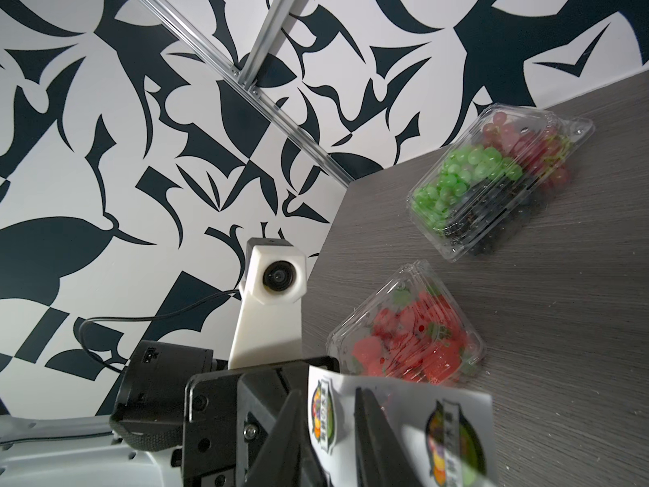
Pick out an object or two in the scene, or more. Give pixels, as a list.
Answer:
- round printed label (323,415)

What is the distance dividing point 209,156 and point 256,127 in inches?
6.18

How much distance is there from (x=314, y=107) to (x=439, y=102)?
1.054ft

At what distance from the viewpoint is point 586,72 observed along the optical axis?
38.8 centimetres

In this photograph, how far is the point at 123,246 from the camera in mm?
611

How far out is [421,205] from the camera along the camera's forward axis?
0.420 m

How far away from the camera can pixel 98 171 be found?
59.4 cm

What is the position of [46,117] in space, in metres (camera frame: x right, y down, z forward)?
(-0.543, -0.230, 0.556)

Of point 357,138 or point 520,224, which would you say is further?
point 357,138

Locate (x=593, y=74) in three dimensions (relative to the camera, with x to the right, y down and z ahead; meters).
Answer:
(0.394, -0.231, 0.384)

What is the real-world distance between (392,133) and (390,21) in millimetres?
235

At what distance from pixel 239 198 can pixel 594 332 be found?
0.724 meters

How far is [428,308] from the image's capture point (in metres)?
0.338

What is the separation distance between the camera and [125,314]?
60.9cm

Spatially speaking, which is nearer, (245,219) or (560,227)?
(560,227)

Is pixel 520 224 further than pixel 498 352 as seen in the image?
Yes

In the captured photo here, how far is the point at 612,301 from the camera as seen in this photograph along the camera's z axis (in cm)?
25.3

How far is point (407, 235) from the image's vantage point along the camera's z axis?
535mm
